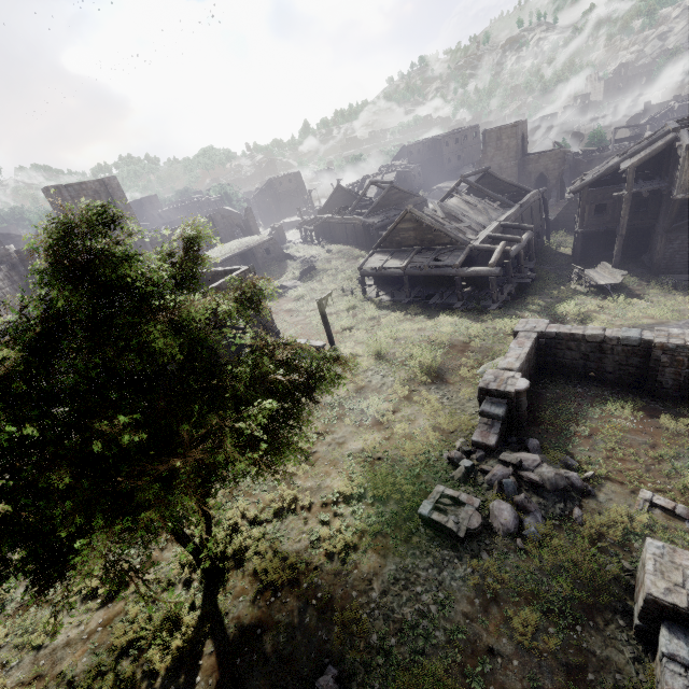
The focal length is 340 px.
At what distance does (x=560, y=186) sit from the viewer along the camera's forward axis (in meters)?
50.7

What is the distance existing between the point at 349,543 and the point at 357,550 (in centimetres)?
32

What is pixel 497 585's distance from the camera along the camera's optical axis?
8.57m

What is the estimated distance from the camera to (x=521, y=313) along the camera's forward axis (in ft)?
70.7

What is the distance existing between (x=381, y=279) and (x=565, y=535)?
24.5 metres

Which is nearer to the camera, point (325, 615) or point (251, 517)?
point (325, 615)

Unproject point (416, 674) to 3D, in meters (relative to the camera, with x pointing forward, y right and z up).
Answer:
(7.24, 1.51, -6.94)

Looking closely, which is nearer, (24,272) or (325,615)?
(325,615)

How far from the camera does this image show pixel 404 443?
13.7 meters

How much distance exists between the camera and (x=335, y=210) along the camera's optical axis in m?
50.0

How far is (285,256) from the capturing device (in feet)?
133

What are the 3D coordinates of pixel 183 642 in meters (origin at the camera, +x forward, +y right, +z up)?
(8.45, -3.95, -7.30)

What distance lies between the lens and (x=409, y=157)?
65.6 meters

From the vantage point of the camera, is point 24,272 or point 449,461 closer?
point 449,461

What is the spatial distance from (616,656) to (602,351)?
11029 millimetres

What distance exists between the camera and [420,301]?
26.8 metres

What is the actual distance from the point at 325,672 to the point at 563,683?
484 cm

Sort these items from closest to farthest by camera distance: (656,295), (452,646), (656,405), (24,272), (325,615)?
(452,646) < (325,615) < (656,405) < (656,295) < (24,272)

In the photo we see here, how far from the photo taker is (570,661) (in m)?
7.25

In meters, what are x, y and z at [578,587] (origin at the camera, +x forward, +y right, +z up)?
(8.39, 5.70, -5.91)

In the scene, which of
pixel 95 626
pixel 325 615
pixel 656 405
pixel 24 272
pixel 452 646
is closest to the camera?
pixel 452 646

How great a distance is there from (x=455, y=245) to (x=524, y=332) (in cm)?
1142

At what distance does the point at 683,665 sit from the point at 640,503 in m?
4.74
